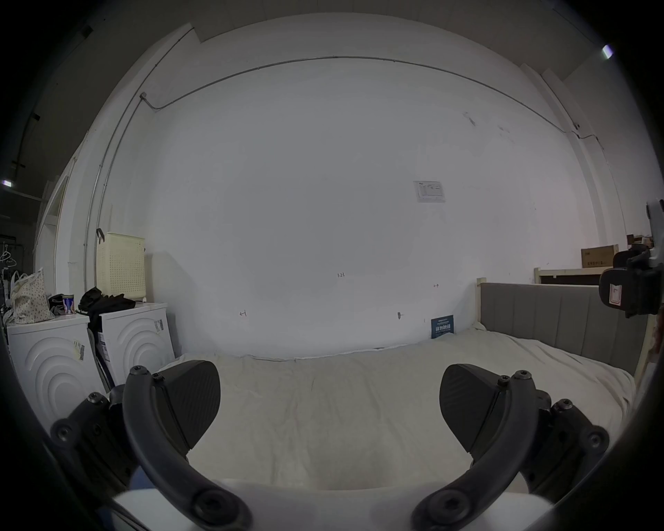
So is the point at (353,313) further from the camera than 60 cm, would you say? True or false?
True.

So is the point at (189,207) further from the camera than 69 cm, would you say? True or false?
True.

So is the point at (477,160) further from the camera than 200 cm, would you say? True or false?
False.

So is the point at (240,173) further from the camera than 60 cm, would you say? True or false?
True.

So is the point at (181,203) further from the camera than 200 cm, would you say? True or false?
False.

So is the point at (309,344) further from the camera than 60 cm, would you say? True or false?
True.

